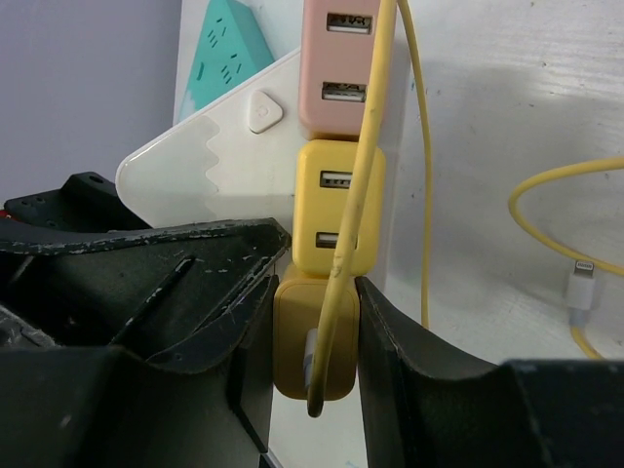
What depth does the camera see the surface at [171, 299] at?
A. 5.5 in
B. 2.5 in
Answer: A. 5.5 in
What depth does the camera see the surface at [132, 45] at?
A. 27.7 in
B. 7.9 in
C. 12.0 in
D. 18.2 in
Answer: D. 18.2 in
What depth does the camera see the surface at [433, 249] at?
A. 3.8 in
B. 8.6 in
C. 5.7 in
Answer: B. 8.6 in
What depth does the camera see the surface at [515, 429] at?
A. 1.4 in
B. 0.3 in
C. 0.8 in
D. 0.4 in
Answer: A. 1.4 in
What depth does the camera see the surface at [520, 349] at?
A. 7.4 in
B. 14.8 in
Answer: A. 7.4 in
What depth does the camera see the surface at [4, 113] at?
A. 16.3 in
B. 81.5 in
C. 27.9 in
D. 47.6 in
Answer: A. 16.3 in
